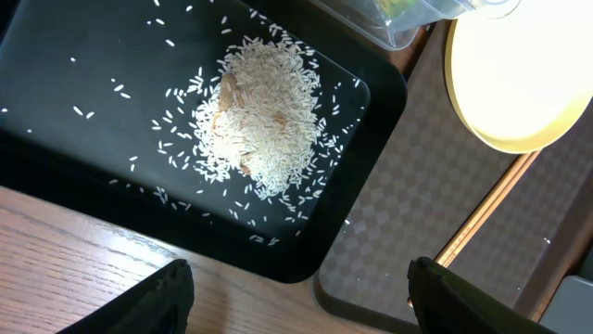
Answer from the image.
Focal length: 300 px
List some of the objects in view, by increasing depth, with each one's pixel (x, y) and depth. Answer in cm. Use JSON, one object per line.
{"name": "black tray", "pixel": [82, 84], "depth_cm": 20.7}
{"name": "white rice pile", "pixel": [269, 133], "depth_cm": 24.8}
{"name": "brown textured tray", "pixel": [434, 188], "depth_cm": 30.3}
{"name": "yellow bowl", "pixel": [532, 134], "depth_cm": 31.3}
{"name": "wooden chopstick", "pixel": [459, 241], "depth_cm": 32.1}

